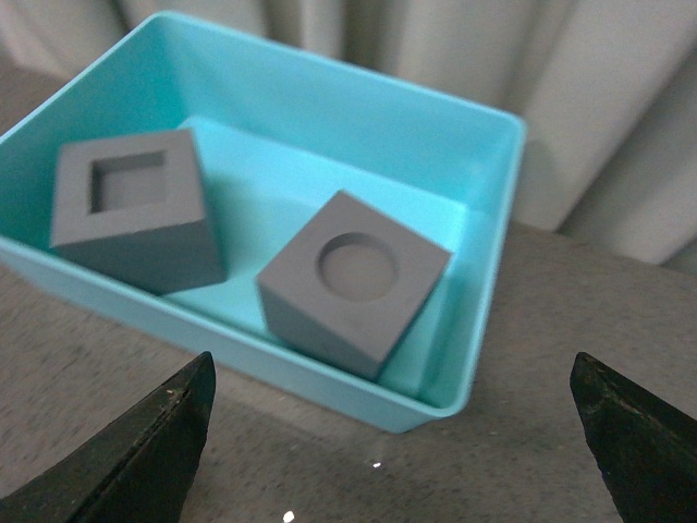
**Please report the distance between the lens and the spot at (506, 502).
[A] 142 mm [B] 274 mm**
[B]

**Check whether the distance from the camera to the spot at (164, 254) exceeds 100 mm.
[A] Yes [B] No**
[A]

**Farther one, the spot at (357, 189) or the spot at (502, 331)?
[A] the spot at (357, 189) [B] the spot at (502, 331)**
[A]

**How far off is the spot at (381, 343) from whoever took this picture?
[A] 489 mm [B] 239 mm**
[B]

**From where this photo was taken, how far away is the spot at (124, 258)?
[A] 134 mm [B] 64 mm [C] 282 mm**
[C]

**Estimate how far the spot at (164, 254) lies from the spot at (357, 189) in the physical scene.
[A] 267 mm [B] 184 mm**
[B]

**How far is the spot at (124, 258) away from the spot at (502, 331)?
[A] 160 mm [B] 856 mm [C] 489 mm [D] 279 mm**
[D]

**I want to know how far the spot at (291, 155) is from the camera.
[A] 419 mm [B] 620 mm**
[A]

